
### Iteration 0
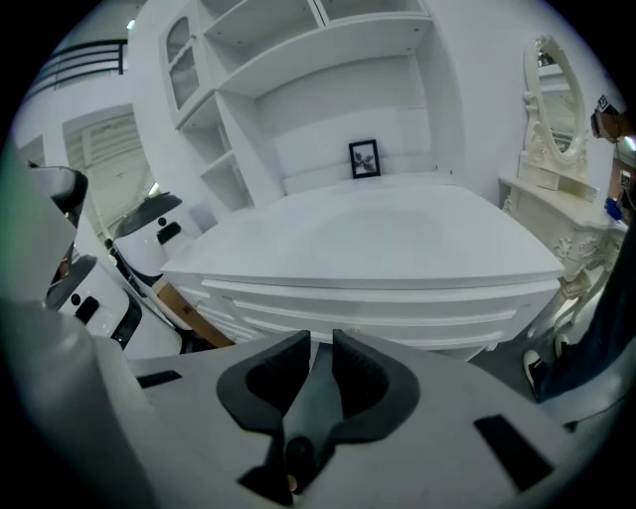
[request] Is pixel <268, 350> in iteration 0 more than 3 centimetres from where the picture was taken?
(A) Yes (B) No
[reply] (A)
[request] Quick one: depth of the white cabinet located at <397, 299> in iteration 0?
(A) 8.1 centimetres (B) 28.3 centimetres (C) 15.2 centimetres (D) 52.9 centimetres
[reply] (C)

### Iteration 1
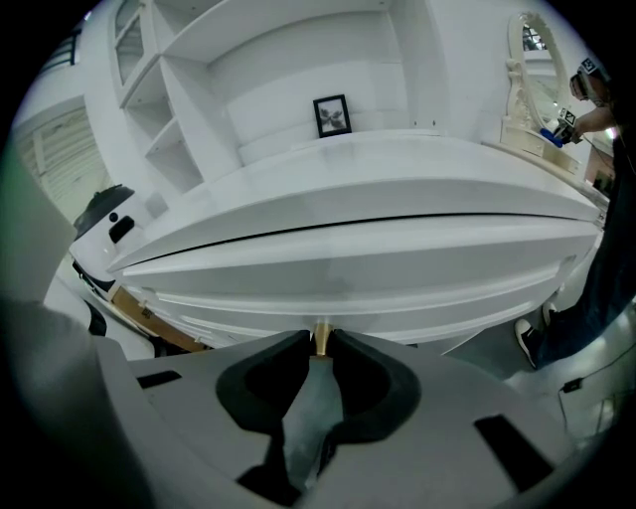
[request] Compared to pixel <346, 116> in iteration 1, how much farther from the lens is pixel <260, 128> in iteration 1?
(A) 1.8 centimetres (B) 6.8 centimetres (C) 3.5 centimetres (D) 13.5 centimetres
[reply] (B)

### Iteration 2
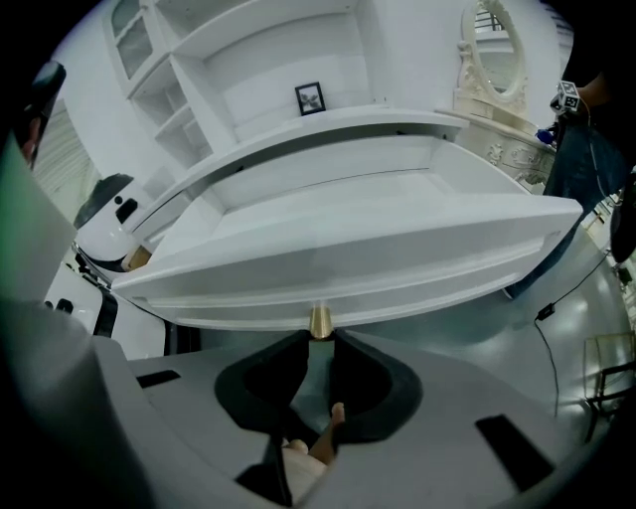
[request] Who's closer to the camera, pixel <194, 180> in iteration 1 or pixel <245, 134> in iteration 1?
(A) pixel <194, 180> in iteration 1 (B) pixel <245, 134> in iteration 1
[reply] (B)
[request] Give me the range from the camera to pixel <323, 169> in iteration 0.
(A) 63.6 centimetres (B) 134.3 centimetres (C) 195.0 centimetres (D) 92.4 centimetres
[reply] (A)
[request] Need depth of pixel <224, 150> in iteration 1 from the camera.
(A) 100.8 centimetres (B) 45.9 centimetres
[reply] (B)
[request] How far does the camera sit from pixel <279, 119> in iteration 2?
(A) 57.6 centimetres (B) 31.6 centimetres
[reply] (A)
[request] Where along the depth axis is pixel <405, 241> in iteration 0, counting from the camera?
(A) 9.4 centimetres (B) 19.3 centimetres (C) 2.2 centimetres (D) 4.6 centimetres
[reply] (B)
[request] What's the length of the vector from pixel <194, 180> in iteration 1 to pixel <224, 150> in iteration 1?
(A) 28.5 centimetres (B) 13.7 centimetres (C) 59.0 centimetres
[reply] (A)
